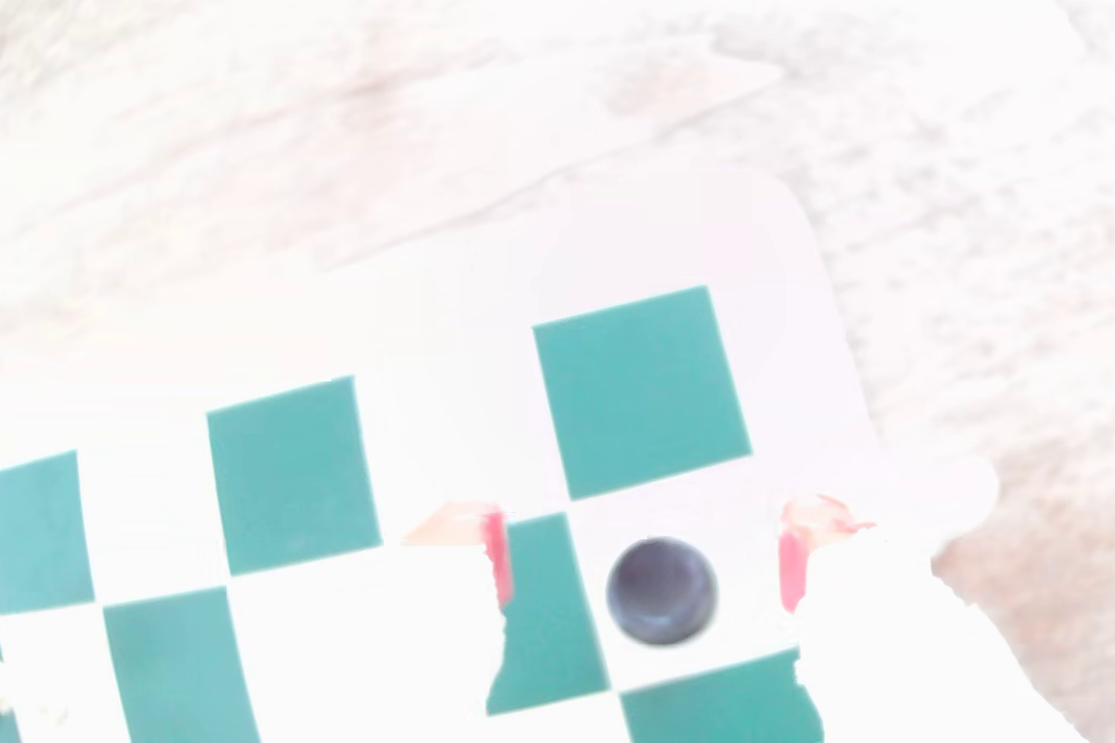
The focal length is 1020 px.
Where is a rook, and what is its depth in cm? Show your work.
Location: (661, 591)
Endpoints: (607, 602), (716, 580)
Size in the image = √((716 - 607)² + (602 - 580)²) = 111 px
Physical size ≈ 2.0 cm
Depth = focal length × physical size / size in the image = 1020 × 2.0 / 111 = 18.4 cm
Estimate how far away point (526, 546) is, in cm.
19.2
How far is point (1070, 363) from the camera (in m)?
0.20
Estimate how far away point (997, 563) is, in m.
0.19
